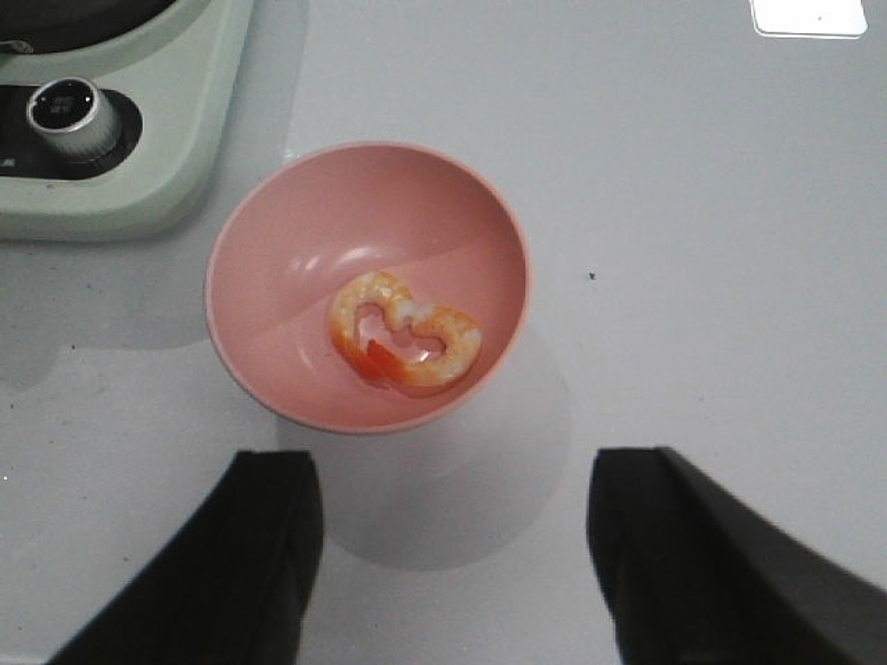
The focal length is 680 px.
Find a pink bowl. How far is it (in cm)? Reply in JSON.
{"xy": [355, 208], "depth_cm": 32.6}
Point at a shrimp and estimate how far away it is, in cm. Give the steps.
Pixel: (438, 322)
Opposite edges: (380, 377), (418, 305)
Size in pixels = √((418 − 380)² + (377 − 305)²) = 81 px
Real size ≈ 3.9 cm
Distance = focal length × real size ÷ size in pixels = 680 × 3.9 ÷ 81 = 32.7 cm
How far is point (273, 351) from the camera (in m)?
0.306
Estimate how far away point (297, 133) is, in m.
0.386
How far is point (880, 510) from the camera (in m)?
0.296
